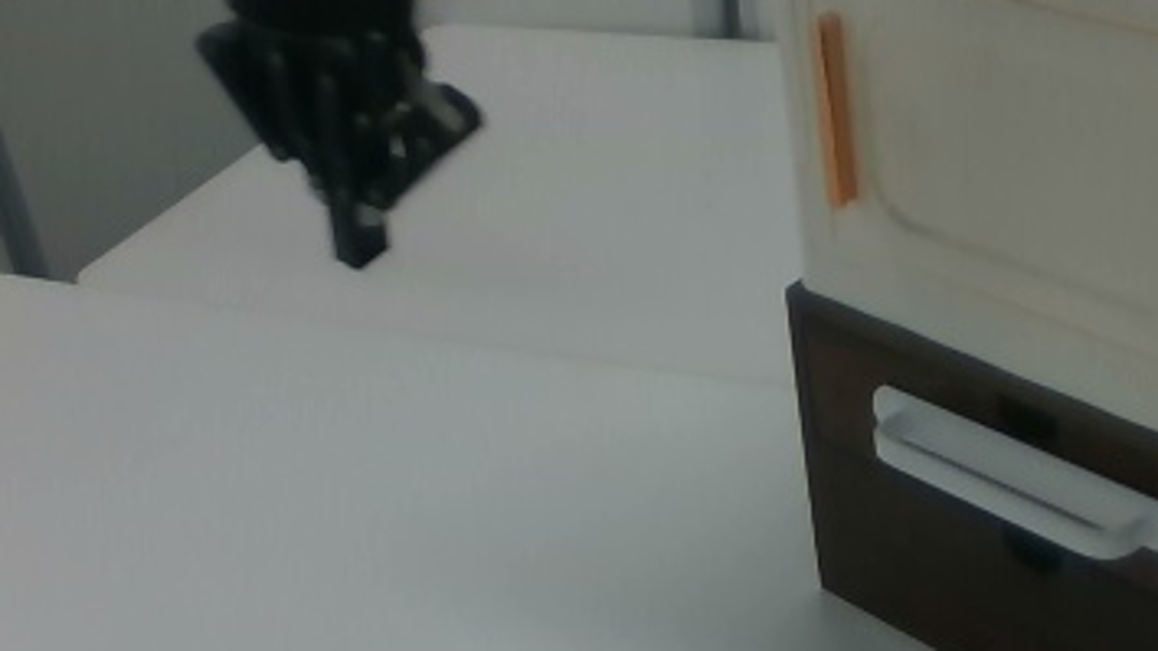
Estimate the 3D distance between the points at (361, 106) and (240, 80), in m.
0.065
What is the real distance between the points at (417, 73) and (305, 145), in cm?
7.1
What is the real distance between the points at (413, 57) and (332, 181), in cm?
7.9
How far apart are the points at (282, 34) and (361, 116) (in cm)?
5.4
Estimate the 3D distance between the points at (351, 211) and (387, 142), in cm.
3.3
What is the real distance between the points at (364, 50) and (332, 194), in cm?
8.6
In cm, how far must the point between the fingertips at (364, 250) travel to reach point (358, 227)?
2.3
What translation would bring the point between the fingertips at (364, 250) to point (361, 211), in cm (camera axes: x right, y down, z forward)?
0.3, -1.3, -2.9
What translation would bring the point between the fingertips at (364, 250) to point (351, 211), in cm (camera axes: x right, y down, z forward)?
0.0, -1.2, -3.1
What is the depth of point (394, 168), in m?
0.765
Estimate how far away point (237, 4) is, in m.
0.718
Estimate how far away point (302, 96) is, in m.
0.767
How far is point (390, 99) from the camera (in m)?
0.745
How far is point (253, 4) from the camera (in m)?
0.710
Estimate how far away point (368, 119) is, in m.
0.758
